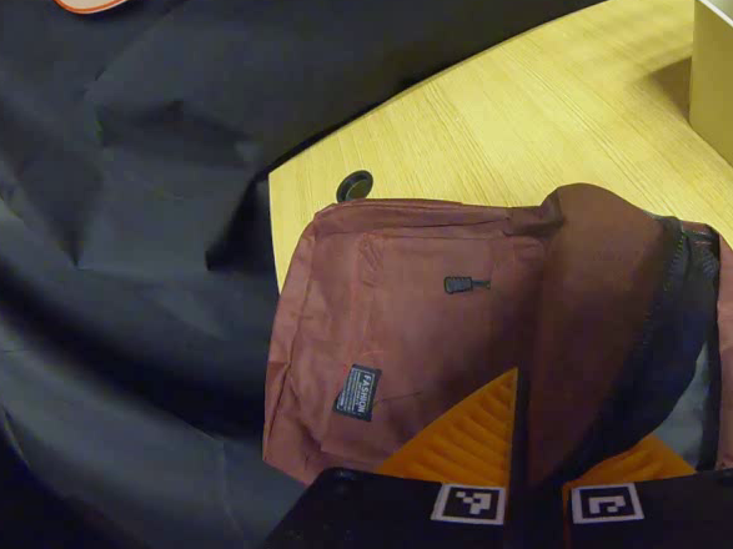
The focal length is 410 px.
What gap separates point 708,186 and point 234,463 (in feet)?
2.263

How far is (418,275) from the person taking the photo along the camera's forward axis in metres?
0.320

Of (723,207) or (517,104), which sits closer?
(723,207)

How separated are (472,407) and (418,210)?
0.228 metres

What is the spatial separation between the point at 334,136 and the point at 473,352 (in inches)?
17.59

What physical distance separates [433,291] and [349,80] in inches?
14.07

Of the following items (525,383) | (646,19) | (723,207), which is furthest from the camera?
(646,19)

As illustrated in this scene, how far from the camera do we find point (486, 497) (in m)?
0.071

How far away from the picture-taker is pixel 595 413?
9.4 cm

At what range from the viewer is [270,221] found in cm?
59.6

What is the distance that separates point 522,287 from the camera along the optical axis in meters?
0.275

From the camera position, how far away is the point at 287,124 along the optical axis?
53.4 centimetres

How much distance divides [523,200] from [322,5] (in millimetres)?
338

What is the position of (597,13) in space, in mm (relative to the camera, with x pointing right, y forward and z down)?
(314, 408, -457)

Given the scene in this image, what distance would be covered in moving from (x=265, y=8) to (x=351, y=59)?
146 mm

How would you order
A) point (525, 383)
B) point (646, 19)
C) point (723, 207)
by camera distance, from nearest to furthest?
point (525, 383), point (723, 207), point (646, 19)

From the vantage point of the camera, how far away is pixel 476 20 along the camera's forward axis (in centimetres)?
41.1

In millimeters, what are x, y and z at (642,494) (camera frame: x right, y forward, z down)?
(49, 57, 56)

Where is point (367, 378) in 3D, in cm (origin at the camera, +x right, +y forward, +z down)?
(-0.4, 31.1, 9.3)

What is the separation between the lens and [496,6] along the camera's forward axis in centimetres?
39.0

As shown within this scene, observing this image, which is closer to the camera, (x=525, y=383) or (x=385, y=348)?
(x=525, y=383)

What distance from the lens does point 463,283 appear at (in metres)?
0.300

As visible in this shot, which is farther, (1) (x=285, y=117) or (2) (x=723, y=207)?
(1) (x=285, y=117)
